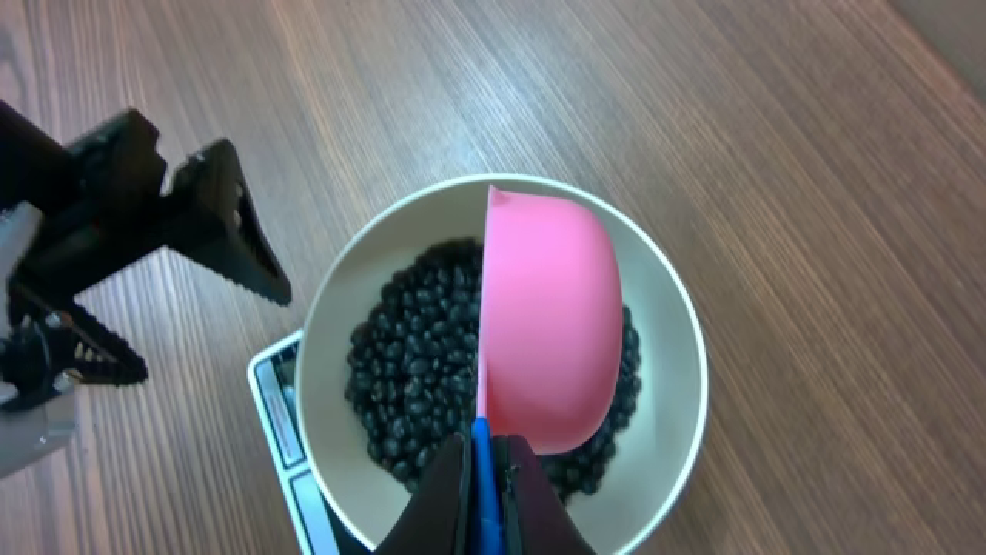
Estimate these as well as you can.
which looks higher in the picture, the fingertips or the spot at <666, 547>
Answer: the fingertips
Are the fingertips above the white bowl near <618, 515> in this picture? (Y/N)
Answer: Y
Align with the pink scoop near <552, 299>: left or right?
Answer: right
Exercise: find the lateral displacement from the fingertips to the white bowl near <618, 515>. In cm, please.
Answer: 5.1 cm right
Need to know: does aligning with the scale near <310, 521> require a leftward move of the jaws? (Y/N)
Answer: Y
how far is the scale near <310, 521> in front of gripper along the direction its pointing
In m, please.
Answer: 0.126 m
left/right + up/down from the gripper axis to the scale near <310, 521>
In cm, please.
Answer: 10.2 cm left, 17.3 cm down
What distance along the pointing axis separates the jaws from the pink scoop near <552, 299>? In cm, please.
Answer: 3.7 cm
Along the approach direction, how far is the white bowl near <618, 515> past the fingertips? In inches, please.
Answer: 2.7 in
